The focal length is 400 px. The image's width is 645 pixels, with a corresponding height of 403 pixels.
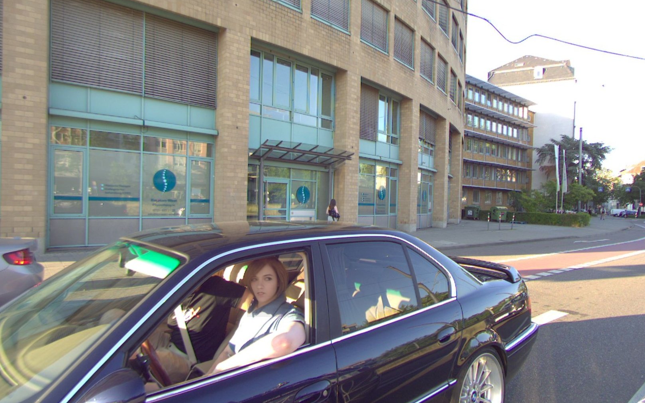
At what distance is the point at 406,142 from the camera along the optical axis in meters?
20.8

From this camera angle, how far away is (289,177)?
50.7ft

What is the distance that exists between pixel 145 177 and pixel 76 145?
1949 millimetres

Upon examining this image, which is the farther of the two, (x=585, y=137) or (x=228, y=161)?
(x=585, y=137)

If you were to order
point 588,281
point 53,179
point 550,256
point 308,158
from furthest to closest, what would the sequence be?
point 308,158, point 550,256, point 53,179, point 588,281

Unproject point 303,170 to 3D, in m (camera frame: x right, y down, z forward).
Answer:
(-0.76, -1.19, 15.98)

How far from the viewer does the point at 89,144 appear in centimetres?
1395

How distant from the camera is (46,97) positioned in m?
10.2

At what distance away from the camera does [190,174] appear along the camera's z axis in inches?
511

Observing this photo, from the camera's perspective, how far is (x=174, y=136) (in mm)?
12684

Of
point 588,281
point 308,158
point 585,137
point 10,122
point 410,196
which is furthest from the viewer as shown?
point 585,137

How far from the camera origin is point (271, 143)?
1335 centimetres

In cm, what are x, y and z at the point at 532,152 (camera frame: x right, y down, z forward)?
(3253, -729, 6032)

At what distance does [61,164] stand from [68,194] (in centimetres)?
79

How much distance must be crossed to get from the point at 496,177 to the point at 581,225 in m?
20.6

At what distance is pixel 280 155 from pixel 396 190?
8.38 meters

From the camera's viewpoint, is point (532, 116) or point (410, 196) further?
point (532, 116)

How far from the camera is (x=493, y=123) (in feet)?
168

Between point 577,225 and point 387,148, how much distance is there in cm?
2290

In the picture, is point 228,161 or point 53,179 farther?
point 228,161

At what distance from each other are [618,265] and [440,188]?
14.7 m

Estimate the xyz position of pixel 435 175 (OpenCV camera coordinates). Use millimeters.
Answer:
(7359, -1619, 25474)

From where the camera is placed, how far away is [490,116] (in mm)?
51398
